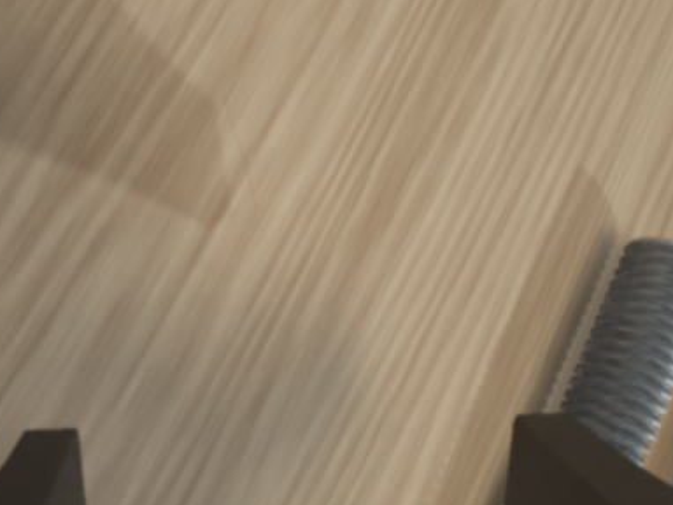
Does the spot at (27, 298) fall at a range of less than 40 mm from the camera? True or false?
False.
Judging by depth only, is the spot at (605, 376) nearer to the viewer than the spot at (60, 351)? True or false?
False.
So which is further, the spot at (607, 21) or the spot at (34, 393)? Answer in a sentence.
The spot at (607, 21) is the more distant one.
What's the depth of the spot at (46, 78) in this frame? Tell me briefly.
Roughly 102 mm from the viewpoint.
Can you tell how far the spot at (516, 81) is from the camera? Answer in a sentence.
That's 166 mm.
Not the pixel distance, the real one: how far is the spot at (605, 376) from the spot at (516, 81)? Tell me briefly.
Around 69 mm, point to point.
